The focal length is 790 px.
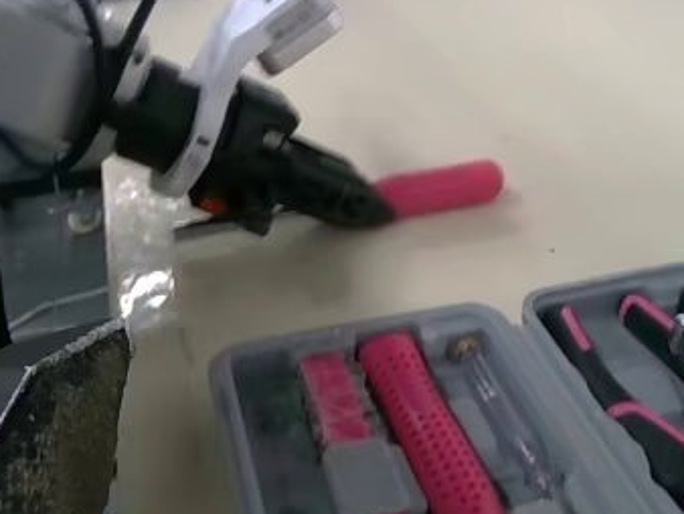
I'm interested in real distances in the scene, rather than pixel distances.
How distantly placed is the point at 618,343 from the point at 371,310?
104 millimetres

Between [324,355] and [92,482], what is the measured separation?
8.78 inches

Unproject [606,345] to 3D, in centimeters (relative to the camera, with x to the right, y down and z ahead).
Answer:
(10.3, 3.5, 30.9)

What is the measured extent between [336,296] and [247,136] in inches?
3.25

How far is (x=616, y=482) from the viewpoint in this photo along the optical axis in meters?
0.252

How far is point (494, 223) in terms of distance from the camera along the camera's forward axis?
0.406 m

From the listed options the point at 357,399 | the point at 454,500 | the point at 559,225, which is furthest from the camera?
the point at 559,225

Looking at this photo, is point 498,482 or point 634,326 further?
point 634,326

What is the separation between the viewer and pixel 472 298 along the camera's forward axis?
35.5cm

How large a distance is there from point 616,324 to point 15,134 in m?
0.267

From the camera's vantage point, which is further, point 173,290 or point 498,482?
point 173,290

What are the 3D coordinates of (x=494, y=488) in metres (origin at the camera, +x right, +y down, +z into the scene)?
(0.050, 0.076, 0.256)

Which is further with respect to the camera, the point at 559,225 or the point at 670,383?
the point at 559,225

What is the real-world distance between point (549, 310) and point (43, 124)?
223 millimetres

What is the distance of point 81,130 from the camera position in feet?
1.125

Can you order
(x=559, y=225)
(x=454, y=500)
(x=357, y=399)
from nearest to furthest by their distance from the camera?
(x=454, y=500), (x=357, y=399), (x=559, y=225)

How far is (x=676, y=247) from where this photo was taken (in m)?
0.388

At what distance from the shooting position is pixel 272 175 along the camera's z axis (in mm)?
371

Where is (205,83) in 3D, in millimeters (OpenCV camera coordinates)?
(-60, -75, 346)

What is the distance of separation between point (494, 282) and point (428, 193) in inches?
2.56

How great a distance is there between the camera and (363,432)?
0.271 meters

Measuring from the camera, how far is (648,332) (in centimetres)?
31.0

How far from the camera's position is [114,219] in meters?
0.418
